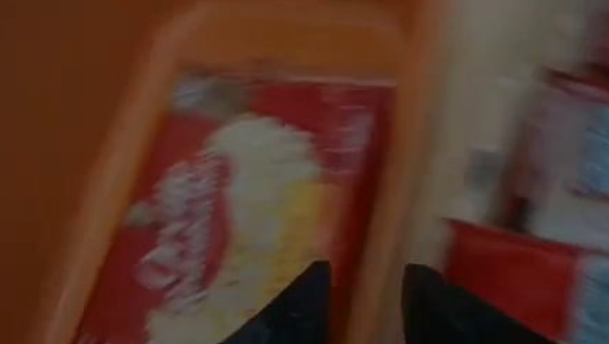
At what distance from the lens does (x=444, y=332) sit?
7.4 centimetres

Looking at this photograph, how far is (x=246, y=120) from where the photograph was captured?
0.648ft

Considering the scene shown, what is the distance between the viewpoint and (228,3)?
0.23m

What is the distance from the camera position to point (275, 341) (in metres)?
0.07

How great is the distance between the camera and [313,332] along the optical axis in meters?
0.07
